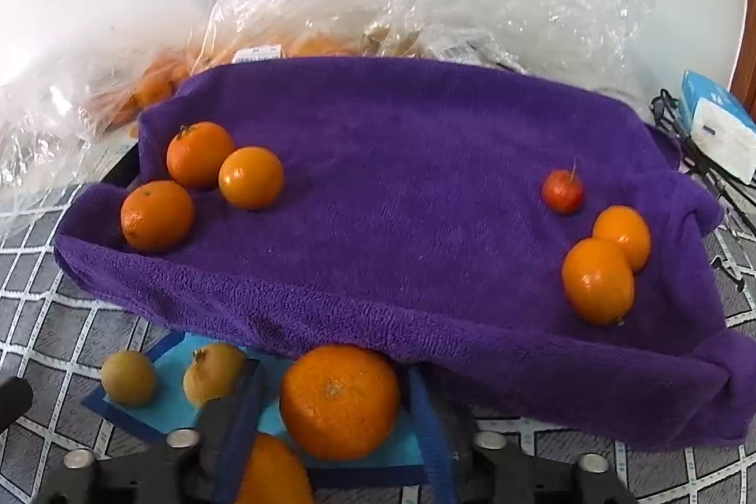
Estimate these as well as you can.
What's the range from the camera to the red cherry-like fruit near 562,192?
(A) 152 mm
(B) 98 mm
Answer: (A)
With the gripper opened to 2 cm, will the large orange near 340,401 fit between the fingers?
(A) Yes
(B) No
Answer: (B)
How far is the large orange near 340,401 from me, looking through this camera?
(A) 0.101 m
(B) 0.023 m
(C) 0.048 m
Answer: (A)
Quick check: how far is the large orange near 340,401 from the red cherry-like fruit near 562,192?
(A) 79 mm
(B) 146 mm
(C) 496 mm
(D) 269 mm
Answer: (B)
